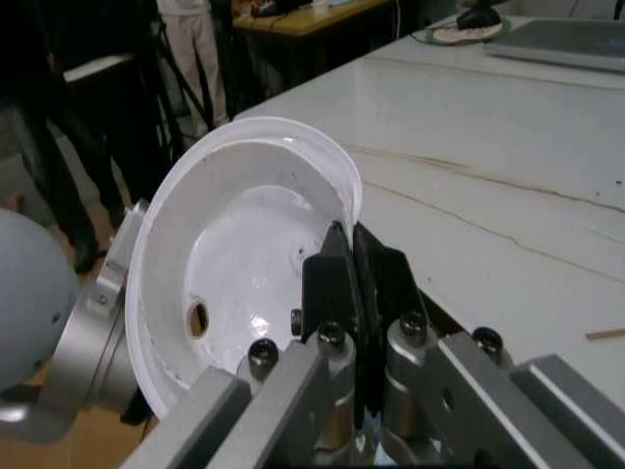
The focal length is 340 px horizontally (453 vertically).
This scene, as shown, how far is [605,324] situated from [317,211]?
0.913 ft

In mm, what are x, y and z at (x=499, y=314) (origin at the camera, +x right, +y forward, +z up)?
(173, 308, -55)

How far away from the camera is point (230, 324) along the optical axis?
0.167m

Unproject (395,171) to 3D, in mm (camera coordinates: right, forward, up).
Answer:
(127, 512, 73)

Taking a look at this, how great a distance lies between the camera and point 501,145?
0.501 m

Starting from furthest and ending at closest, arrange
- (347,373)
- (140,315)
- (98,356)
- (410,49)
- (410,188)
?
(410,49), (410,188), (98,356), (140,315), (347,373)

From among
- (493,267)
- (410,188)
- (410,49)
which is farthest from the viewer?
(410,49)

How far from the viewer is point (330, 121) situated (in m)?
0.692

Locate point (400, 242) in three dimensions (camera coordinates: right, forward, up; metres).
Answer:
(0.106, 0.402, -0.007)

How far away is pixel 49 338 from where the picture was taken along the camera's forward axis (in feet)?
0.791

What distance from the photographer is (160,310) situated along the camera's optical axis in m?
0.161

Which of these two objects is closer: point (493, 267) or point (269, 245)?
point (269, 245)

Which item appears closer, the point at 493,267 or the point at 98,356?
the point at 98,356

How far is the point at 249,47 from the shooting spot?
2.455 metres

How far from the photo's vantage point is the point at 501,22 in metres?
0.905

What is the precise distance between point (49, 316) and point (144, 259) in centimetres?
14.4

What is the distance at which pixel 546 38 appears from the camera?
2.336ft

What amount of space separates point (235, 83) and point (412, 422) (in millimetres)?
2872

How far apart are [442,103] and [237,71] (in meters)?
2.310

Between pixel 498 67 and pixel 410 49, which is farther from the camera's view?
pixel 410 49

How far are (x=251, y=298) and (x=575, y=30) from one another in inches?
34.64

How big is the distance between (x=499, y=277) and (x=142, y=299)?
32.3cm

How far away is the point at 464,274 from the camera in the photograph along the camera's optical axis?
0.348 metres
